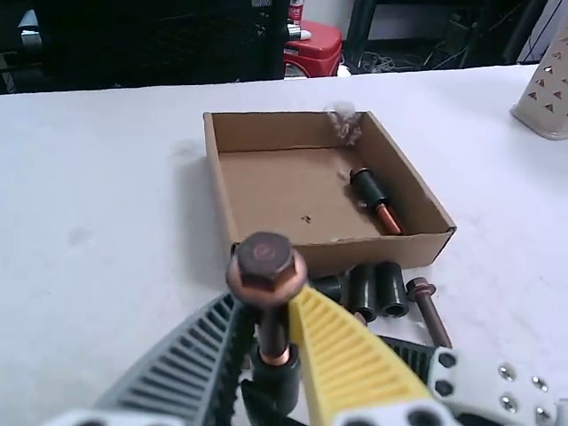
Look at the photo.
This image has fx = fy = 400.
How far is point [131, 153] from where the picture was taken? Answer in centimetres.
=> 36.5 cm
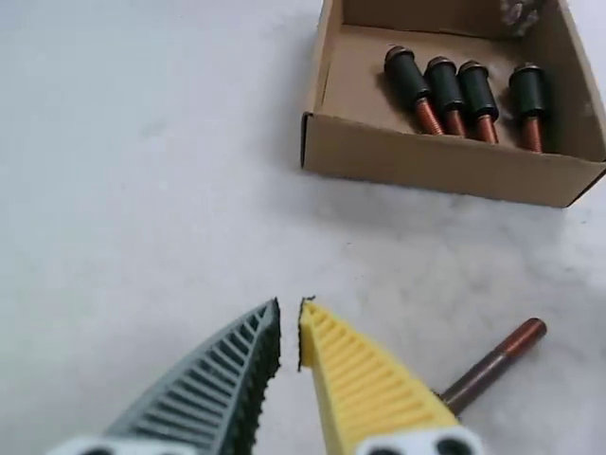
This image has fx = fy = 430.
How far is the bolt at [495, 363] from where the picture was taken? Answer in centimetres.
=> 19.9 cm
